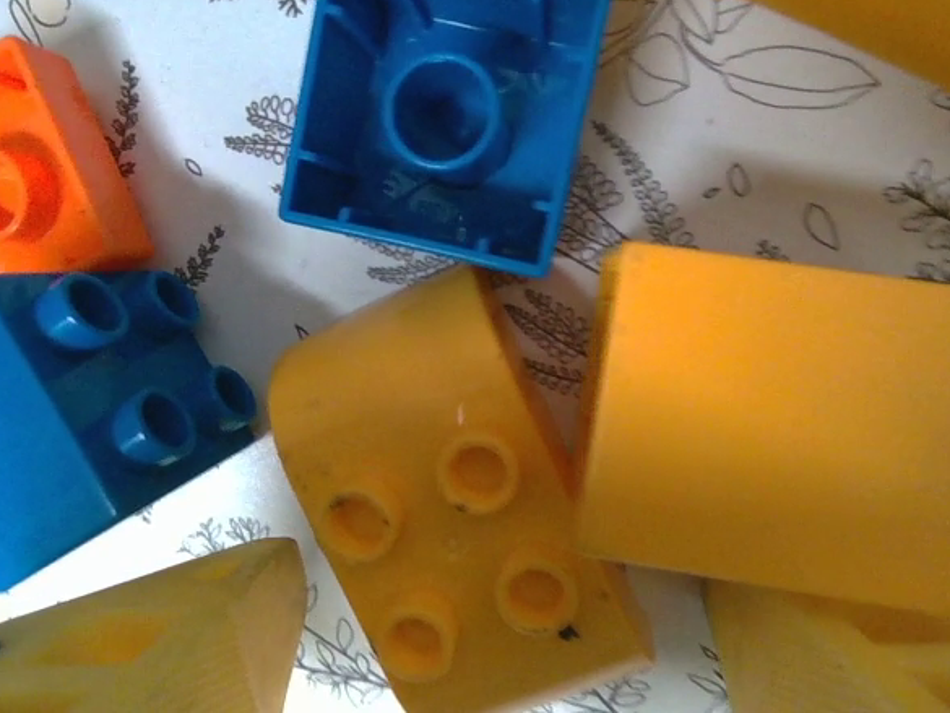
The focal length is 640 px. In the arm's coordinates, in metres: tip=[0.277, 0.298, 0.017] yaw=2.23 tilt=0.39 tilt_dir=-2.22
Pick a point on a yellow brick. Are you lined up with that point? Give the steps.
Yellow brick: at (445, 536)
Where the gripper would land: (504, 564)
Error right in the picture ≈ -0.006 m
Error up in the picture ≈ 0.011 m
Picture right, in the arm's axes = (cos(yaw), sin(yaw)) = (cos(2.23), sin(2.23)) = (-0.612, 0.790)
Picture up, in the arm's axes = (-sin(yaw), cos(yaw)) = (-0.790, -0.612)
Move = error right * picture right + error up * picture up = -0.006 * (-0.612, 0.790) + 0.011 * (-0.790, -0.612) = (-0.005, -0.011) m
New position = tip + move = (0.277, 0.298) + (-0.005, -0.011) = (0.272, 0.287) m
Distance to move = sqrt((-0.005)^2 + (-0.011)^2) = 0.012 m
Lined up (within 0.02 m)? 0.012 < 0.02, so yes
